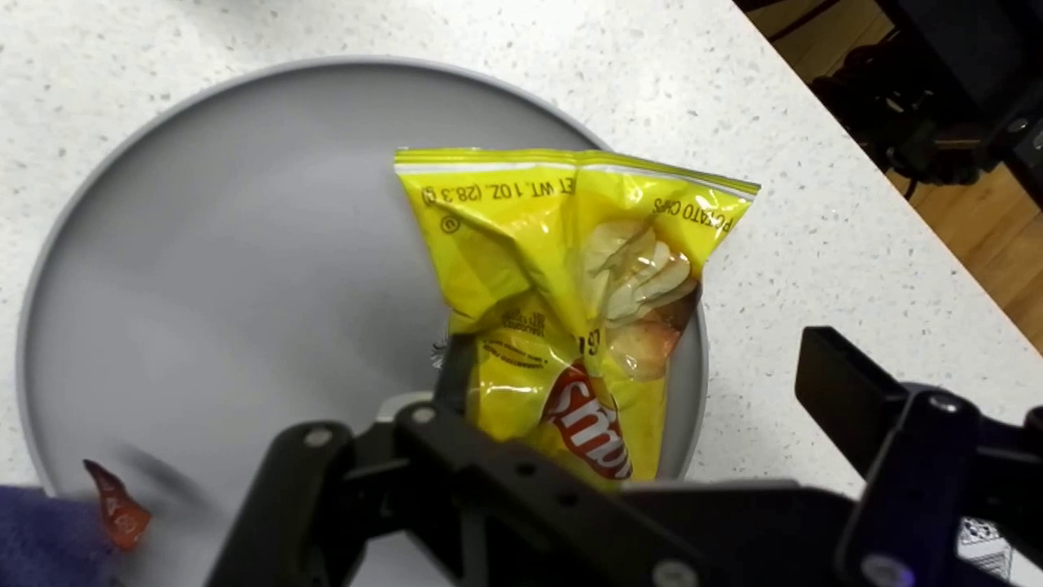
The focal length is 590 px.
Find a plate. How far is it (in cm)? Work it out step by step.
Pixel: (244, 244)
Edge pixels: (37, 469), (494, 80)
Size in the image = √((494 - 37)² + (469 - 80)²) = 600 px
Actual size ≈ 22.8 cm
Distance = focal length · actual size / size in the image = 590 · 22.8 / 600 = 22.4 cm
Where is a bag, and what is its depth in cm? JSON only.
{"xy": [571, 268], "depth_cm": 20.3}
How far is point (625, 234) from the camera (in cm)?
20.9
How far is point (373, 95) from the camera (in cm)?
21.4
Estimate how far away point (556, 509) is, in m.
0.081
